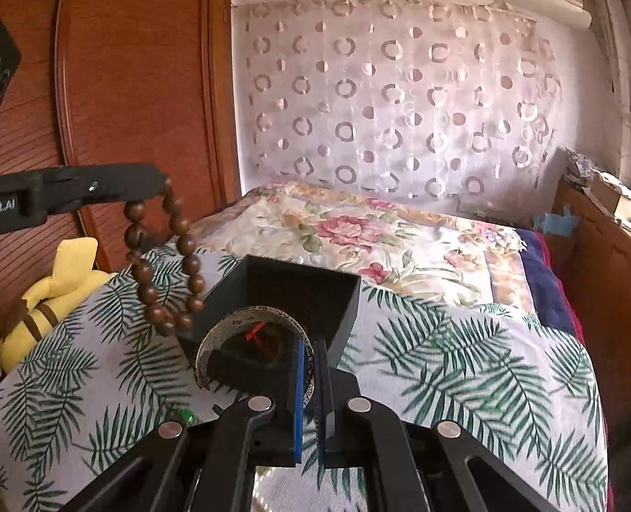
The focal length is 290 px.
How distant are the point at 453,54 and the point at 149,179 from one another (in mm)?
2022

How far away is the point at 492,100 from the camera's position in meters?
1.396

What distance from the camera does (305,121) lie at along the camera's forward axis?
1.945 metres

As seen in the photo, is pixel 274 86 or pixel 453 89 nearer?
pixel 453 89

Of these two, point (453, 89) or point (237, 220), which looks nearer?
point (237, 220)

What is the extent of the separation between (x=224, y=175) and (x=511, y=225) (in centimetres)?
188.8

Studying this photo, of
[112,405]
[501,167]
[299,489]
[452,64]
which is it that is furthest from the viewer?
[501,167]

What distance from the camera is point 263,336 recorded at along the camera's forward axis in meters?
0.260

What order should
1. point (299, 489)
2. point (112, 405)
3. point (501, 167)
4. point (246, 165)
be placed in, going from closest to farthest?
point (299, 489) → point (112, 405) → point (501, 167) → point (246, 165)

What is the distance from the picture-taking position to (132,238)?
4.91 inches

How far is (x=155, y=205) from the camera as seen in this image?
0.986 metres

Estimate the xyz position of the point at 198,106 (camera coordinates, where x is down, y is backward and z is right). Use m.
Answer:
(-0.673, -1.071, -0.508)

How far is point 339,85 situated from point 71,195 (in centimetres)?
203.8

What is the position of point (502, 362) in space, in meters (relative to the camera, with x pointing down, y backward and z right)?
(0.106, -0.233, 0.193)

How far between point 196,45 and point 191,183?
655 mm

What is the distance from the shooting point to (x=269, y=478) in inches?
6.19

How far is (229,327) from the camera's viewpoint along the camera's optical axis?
0.141 meters

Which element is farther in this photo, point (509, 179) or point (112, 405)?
point (509, 179)

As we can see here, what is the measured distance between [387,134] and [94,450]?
2055 millimetres

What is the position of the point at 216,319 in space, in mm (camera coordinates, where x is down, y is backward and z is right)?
(61, -261, -96)

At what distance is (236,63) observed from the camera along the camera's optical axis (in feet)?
6.035

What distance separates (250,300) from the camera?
31.1 centimetres

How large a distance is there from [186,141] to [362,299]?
1.104 meters
